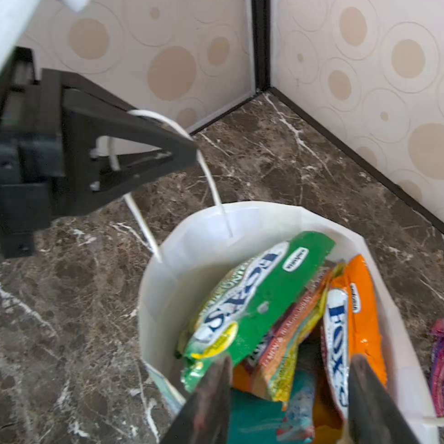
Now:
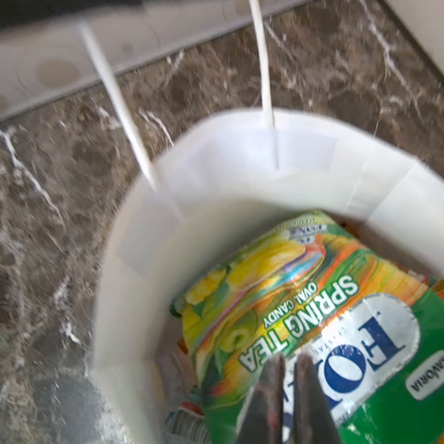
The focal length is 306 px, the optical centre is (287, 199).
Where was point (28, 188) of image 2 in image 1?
[19, 313]
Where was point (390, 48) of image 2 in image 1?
[298, 132]
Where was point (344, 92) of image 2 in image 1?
[272, 170]
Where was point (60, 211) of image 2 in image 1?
[52, 324]
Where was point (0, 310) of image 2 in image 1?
[6, 431]
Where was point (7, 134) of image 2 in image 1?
out of view
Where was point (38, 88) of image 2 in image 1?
hidden
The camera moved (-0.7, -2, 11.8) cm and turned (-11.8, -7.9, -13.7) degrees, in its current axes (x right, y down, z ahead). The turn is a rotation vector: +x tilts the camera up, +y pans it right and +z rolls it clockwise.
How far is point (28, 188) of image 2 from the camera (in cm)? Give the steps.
In image 1: (19, 313)
Lens distortion: small, but non-square pixels can throw off triangulation
Depth by eye ≈ 40.5 cm
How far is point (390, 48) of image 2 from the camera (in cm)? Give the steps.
In image 1: (298, 132)
Lens distortion: small, but non-square pixels can throw off triangulation
Depth by eye ≈ 50.4 cm
